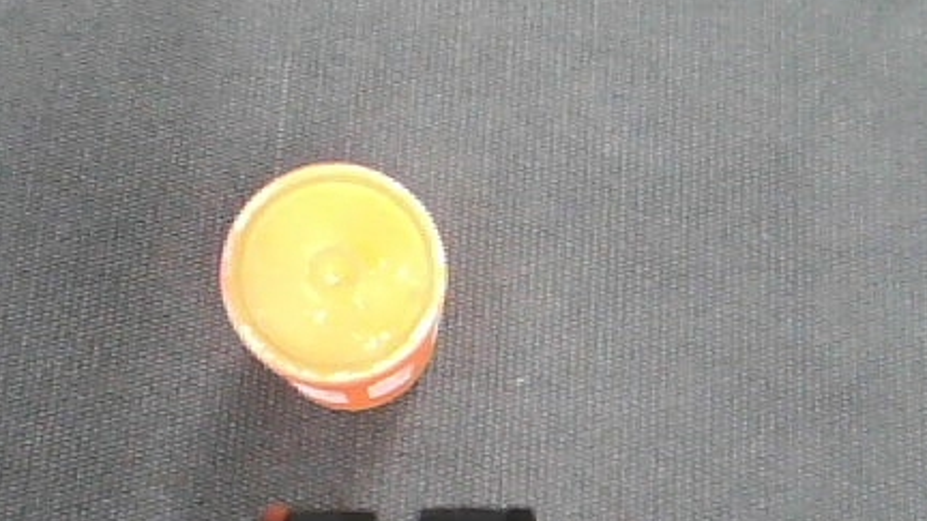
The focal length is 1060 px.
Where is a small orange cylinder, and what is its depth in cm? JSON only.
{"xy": [333, 260], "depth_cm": 21.9}
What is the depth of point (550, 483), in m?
0.28
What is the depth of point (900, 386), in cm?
28.0
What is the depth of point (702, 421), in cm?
28.1
